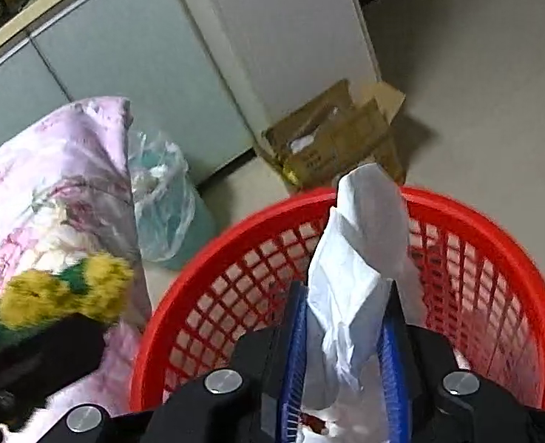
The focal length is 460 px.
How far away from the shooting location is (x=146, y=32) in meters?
1.057

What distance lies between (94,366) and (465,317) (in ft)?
0.671

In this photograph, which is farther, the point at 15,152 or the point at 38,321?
the point at 15,152

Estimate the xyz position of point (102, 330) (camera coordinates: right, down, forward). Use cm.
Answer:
(-5.1, 3.2, 12.6)

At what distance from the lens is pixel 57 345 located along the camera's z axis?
0.113 m

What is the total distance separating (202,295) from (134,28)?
39.06 inches

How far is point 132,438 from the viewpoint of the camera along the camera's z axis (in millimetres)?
76

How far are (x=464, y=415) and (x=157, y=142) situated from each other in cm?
117.7

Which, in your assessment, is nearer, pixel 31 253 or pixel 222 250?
pixel 222 250

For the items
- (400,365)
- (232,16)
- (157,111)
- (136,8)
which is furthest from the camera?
(157,111)

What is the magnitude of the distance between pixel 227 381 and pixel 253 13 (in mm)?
927

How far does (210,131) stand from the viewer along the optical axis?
4.298 ft

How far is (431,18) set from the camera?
5.327 ft

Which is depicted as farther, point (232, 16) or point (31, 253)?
point (232, 16)

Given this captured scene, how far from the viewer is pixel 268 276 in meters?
0.275

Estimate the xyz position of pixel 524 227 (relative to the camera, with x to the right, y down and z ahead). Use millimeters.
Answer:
(551, 20, 895)

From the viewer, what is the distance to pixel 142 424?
79 mm

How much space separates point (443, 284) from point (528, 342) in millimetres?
77

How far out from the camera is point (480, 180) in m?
1.029

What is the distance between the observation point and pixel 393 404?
7.7 centimetres

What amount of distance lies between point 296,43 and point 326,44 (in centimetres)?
7.7

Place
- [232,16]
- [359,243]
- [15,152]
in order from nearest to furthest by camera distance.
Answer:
[359,243]
[15,152]
[232,16]

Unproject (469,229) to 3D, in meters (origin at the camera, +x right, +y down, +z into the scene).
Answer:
(0.093, 0.005, 0.203)
